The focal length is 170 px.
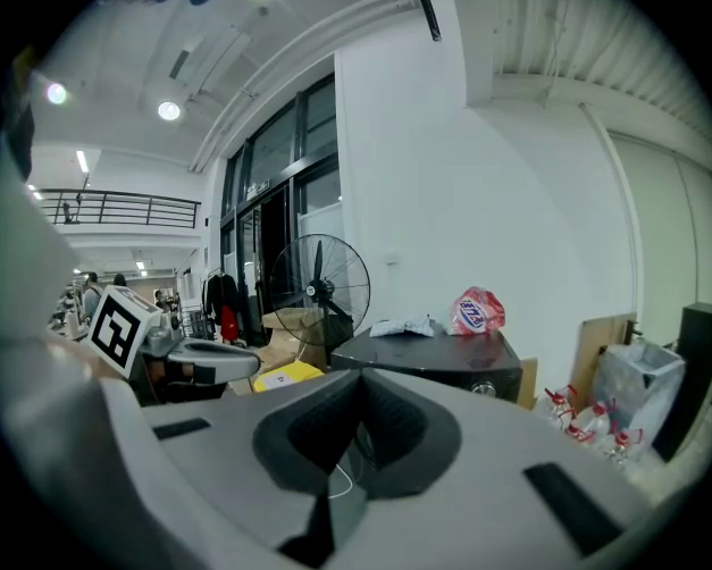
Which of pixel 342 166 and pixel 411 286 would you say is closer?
pixel 411 286

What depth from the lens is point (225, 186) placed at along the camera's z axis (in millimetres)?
3299

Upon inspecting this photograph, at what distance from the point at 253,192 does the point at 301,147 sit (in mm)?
1104

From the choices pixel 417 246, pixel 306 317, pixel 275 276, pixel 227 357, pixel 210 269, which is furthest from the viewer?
pixel 210 269

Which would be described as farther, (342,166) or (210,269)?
(210,269)

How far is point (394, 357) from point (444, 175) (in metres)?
1.229

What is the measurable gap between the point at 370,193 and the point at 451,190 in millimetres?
619

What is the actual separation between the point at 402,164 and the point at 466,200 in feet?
1.844

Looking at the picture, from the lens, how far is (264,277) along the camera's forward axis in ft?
8.113

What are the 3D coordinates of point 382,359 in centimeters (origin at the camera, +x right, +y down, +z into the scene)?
(8.2, 23.6, 51.5)

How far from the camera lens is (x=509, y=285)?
0.867 meters

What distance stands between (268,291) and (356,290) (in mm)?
1870

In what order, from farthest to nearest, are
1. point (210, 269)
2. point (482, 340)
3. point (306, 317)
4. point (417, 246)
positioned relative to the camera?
point (210, 269) > point (306, 317) > point (417, 246) > point (482, 340)

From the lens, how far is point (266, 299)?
249.0cm

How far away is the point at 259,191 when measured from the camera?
2401mm

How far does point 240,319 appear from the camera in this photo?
9.545 ft

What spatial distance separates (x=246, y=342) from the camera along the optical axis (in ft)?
9.511

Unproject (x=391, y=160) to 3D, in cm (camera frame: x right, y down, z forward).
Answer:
(28.0, -100.1, 118.6)

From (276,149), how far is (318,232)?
2.145 m

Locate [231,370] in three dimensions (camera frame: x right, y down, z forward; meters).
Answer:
(-0.135, 0.093, 0.151)

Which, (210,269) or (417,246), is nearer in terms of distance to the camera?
(417,246)

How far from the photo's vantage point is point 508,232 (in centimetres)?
84.8

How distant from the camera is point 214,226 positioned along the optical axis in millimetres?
3189
